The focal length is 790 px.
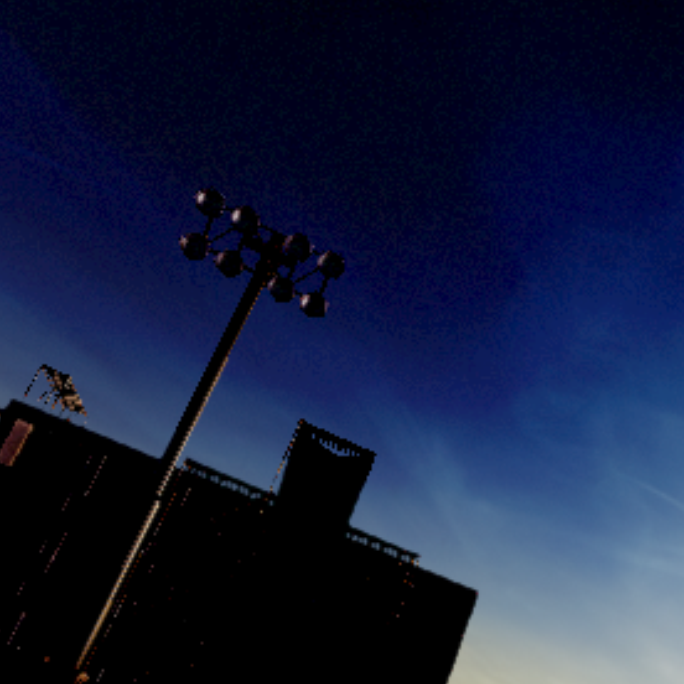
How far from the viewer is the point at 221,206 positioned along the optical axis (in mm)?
15692

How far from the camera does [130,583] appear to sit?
3788 centimetres

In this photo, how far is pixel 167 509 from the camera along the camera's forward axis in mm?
39481

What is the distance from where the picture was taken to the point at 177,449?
1500 cm

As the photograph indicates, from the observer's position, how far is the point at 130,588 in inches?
1494

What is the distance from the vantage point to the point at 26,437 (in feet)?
144

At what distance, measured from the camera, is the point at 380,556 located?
40258mm
